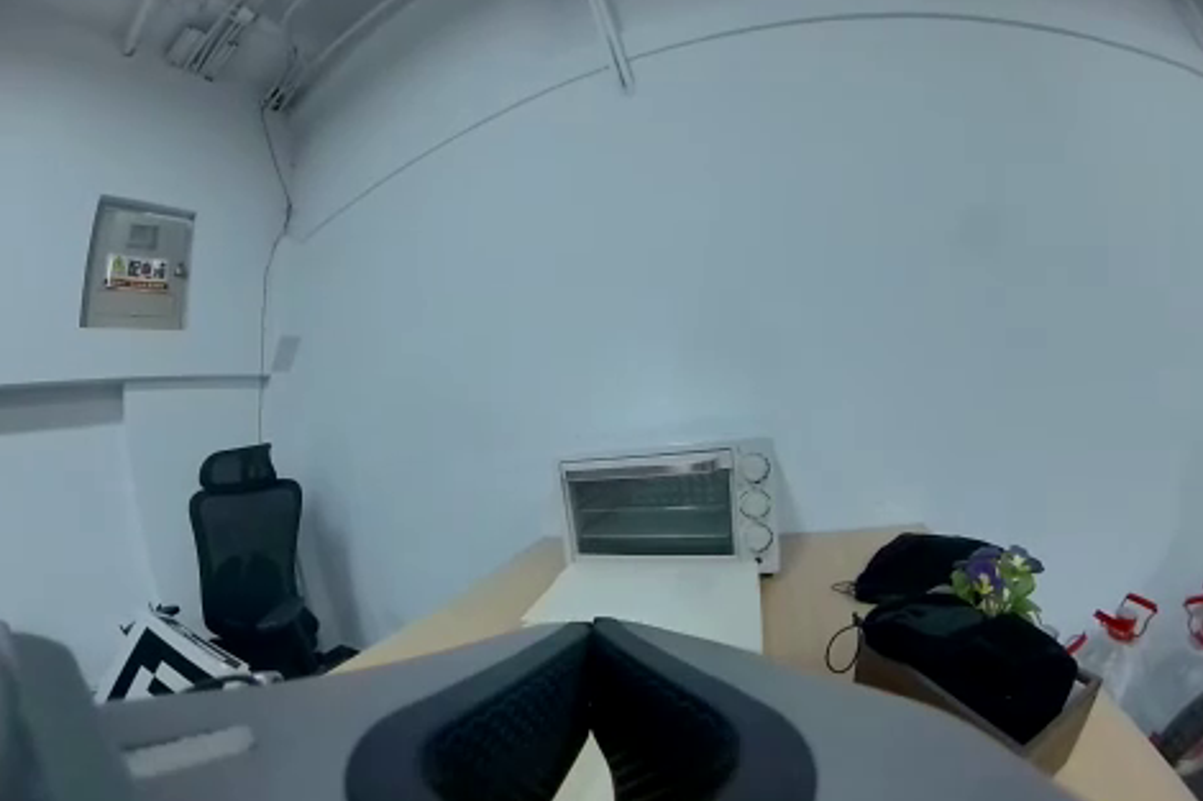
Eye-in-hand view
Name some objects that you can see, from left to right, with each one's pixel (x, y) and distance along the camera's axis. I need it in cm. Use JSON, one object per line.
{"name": "white toaster oven", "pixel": [712, 500], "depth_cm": 67.0}
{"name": "black cloth bag", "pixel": [912, 564], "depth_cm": 52.7}

